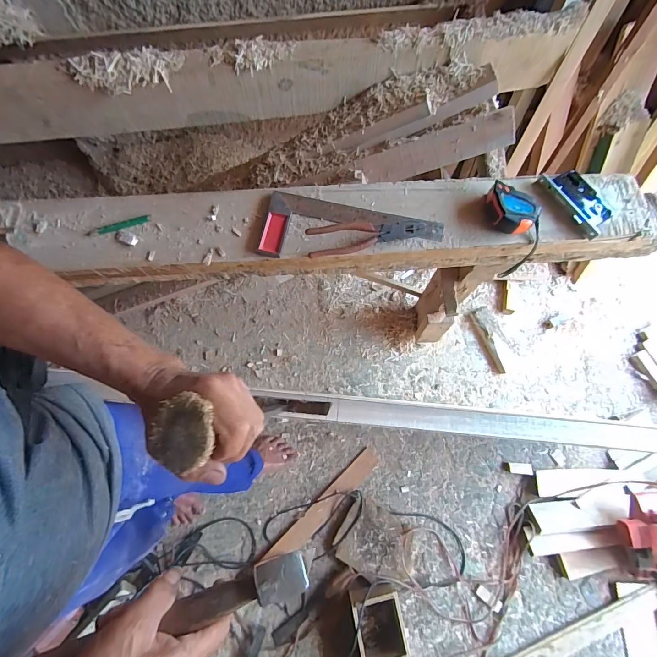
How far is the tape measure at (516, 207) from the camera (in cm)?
61.8
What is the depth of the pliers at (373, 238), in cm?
60.5
